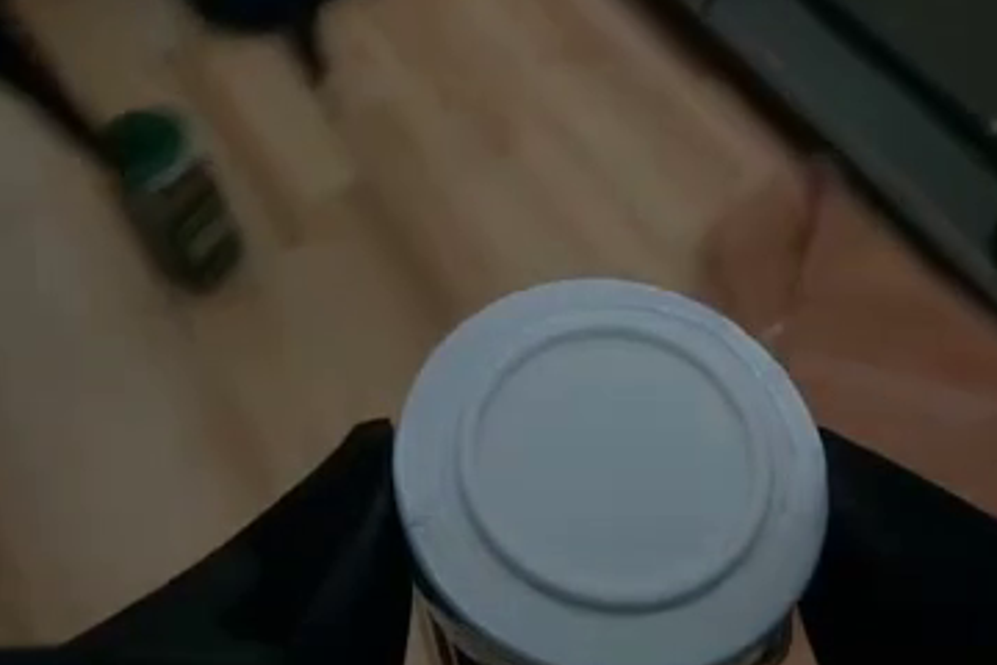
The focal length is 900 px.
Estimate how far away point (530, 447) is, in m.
0.094
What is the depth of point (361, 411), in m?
0.493
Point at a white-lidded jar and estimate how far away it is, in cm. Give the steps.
Pixel: (607, 469)
Endpoints: (416, 376), (794, 603)
Span in the image = sqrt((794 - 416)^2 + (603 - 376)^2) = 441 px
True span ≈ 4.6 cm
Distance = focal length * true span / span in the image = 900 * 4.6 / 441 = 9.4 cm
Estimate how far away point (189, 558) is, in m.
0.447
